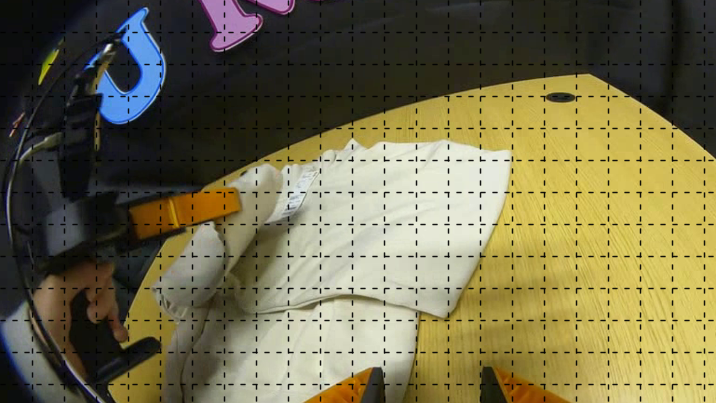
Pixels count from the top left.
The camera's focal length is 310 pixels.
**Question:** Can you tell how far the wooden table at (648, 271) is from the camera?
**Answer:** 5.3 inches

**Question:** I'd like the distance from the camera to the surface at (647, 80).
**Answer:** 14.2 inches

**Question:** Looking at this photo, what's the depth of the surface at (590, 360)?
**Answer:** 4.6 inches

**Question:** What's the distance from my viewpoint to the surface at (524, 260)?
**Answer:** 8.1 inches

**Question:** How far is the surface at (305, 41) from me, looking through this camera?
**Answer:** 19.3 inches

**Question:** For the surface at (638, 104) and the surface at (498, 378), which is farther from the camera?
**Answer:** the surface at (638, 104)

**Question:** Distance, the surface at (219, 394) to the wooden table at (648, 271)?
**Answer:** 16.1 inches

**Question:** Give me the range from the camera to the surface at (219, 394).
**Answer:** 8.8 inches

